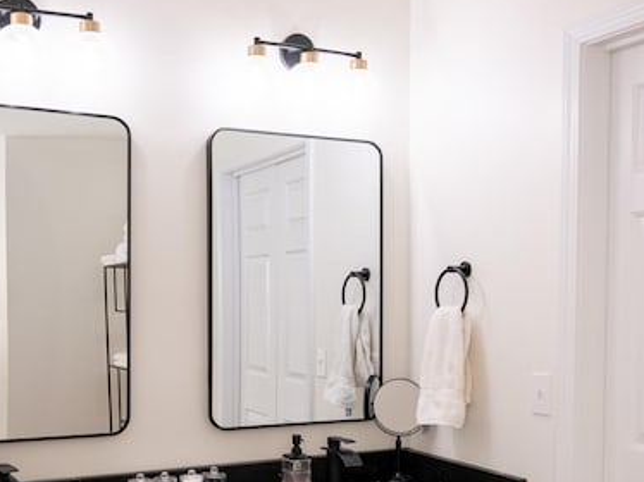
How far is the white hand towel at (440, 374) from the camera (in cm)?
277.5
